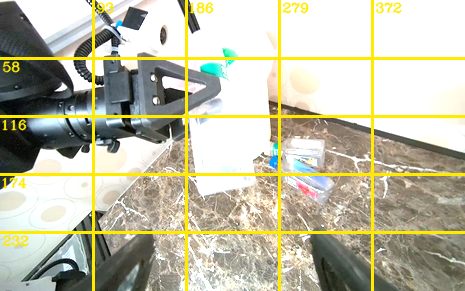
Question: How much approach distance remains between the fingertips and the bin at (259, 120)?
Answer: Approximately 344 millimeters.

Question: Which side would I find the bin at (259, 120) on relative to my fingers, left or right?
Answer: Right, I think.

